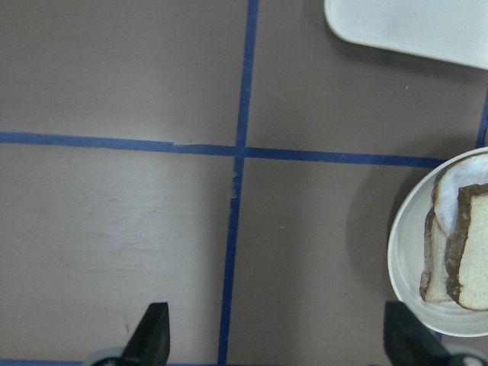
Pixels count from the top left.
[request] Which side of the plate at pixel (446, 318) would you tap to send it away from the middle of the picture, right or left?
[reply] left
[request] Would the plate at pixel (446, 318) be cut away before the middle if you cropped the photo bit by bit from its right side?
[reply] yes
